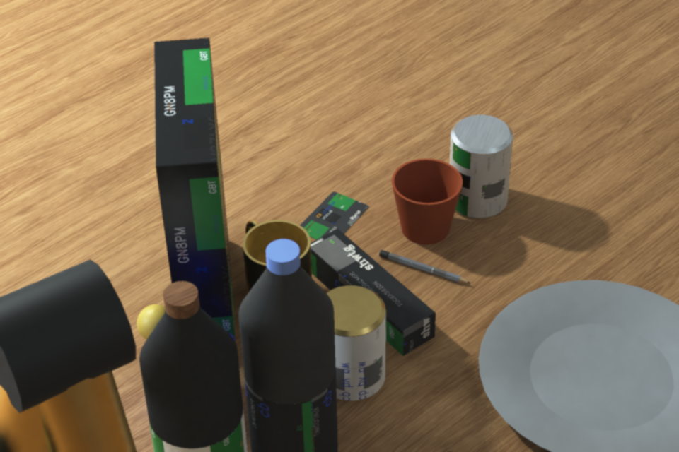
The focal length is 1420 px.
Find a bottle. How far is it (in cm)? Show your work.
Position in the image: (192, 379)
Endpoints: (142, 373), (238, 364)
Size in the image = √((238 − 142)² + (373 − 364)²) = 96 px
Physical size ≈ 8.5 cm
Depth = focal length × physical size / size in the image = 1420 × 8.5 / 96 = 125.7 cm
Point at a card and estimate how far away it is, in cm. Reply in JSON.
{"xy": [333, 215], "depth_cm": 175.5}
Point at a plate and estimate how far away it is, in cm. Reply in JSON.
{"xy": [586, 368], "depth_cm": 155.9}
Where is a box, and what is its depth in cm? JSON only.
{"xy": [363, 270], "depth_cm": 162.4}
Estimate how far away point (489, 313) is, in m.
1.628
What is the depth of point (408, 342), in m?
1.573
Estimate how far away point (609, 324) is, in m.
1.606
